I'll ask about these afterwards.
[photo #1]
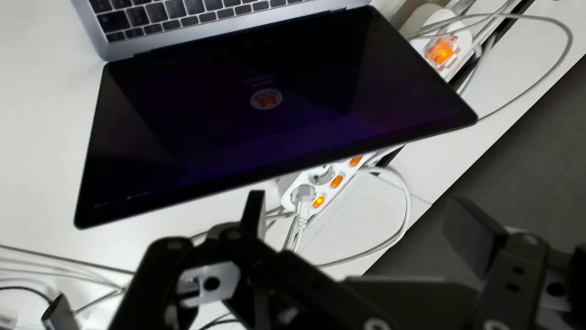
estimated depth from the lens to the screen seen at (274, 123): 10.7 inches
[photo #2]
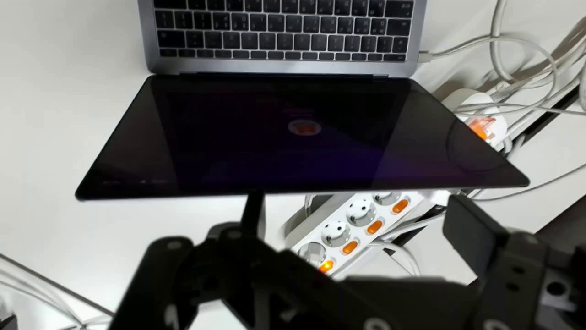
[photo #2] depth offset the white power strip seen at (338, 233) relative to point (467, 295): 14.0 inches
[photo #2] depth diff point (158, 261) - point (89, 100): -10.5 inches
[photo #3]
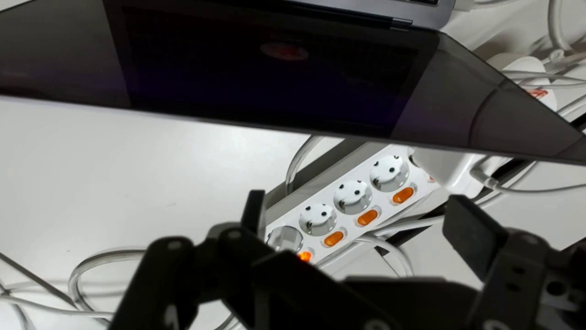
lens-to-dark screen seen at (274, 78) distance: 6.4 inches
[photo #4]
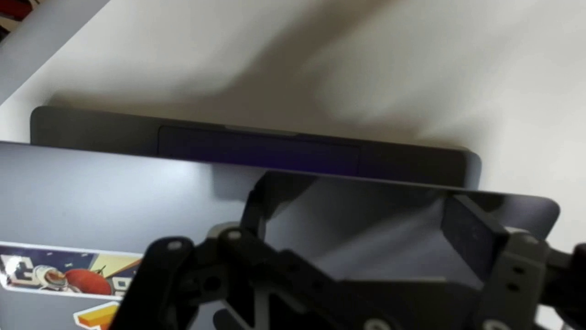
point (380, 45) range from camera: 8.7 inches
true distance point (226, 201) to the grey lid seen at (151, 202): 1.4 inches
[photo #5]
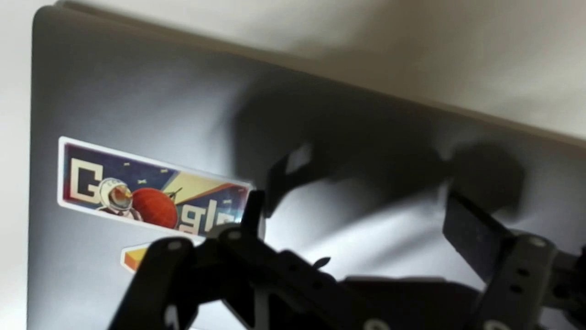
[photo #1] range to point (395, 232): 25.7 inches
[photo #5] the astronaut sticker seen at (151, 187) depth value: 6.7 inches
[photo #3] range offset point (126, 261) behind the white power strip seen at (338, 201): 2.2 inches
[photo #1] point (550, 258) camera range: 4.4 inches
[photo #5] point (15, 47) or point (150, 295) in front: point (150, 295)
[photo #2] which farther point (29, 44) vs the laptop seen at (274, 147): point (29, 44)
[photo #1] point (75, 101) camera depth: 14.6 inches
